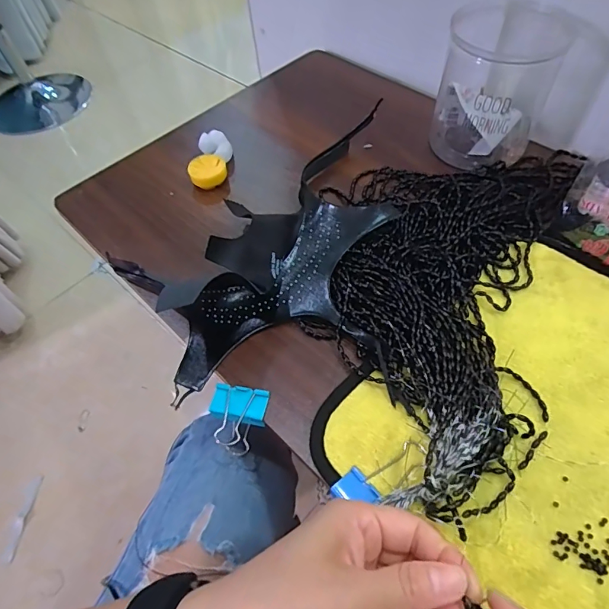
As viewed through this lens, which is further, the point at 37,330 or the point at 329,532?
the point at 37,330

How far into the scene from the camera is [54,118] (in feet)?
5.53

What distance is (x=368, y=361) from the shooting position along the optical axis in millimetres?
323

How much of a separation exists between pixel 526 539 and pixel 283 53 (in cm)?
67.7

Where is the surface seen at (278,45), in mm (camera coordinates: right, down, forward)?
(-39, -389, 656)

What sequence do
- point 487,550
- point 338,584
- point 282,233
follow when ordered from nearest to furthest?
point 338,584
point 487,550
point 282,233

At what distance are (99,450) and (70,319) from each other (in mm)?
358

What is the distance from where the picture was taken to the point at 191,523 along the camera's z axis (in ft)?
1.09

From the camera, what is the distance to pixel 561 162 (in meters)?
0.43

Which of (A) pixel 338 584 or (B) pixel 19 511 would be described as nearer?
(A) pixel 338 584

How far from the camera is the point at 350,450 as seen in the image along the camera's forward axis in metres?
0.29

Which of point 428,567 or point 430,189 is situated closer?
point 428,567

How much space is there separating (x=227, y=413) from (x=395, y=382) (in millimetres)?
121

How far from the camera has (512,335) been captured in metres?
0.33

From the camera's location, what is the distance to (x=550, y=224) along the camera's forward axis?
37.6 cm

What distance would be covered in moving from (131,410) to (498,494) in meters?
0.83

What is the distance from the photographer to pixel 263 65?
2.256 ft

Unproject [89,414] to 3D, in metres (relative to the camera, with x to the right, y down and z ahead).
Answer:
(-0.454, 0.234, 0.923)

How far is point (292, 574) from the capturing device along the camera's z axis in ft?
0.65

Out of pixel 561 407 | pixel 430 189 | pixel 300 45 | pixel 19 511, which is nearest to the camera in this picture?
pixel 561 407

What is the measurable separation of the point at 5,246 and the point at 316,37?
950mm

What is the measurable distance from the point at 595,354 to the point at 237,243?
271 mm

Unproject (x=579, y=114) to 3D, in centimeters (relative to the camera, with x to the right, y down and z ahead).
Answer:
(26.9, -18.6, 42.8)
